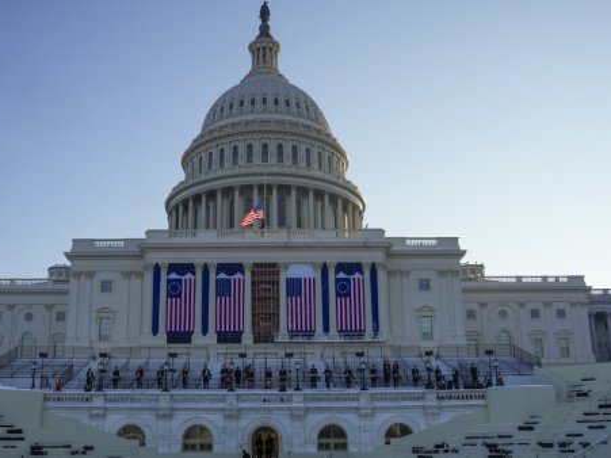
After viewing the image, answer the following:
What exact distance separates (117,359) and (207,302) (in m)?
9.62

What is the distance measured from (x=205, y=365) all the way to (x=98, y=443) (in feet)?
44.4

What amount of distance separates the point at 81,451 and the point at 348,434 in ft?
50.1

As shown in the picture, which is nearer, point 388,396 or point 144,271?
point 388,396

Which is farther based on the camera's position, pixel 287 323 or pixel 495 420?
pixel 287 323

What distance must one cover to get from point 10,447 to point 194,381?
53.2 feet

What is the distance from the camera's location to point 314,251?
76950 millimetres

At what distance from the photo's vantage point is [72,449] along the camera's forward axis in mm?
45096

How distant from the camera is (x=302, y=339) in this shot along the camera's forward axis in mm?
73472

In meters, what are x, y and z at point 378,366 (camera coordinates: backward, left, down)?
(-65.10, -5.58, 10.51)

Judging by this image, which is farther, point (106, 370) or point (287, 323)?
point (287, 323)

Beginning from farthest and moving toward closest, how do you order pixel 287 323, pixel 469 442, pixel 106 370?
pixel 287 323 → pixel 106 370 → pixel 469 442

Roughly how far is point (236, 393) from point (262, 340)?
77.4ft

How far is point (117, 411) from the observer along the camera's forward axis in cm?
5005

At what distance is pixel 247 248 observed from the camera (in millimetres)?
76614

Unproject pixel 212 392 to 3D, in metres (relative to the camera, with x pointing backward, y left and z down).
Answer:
(-50.52, 5.58, 9.75)

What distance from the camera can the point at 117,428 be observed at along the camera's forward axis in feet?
163

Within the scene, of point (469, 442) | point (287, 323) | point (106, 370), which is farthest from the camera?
point (287, 323)

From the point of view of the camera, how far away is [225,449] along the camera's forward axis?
49.0 meters

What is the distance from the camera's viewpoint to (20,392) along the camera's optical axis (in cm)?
4976

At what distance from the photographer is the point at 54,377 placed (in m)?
59.3

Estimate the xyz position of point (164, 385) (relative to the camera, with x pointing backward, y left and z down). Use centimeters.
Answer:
(-5338, 890, 989)

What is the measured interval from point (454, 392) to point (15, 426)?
2601 centimetres
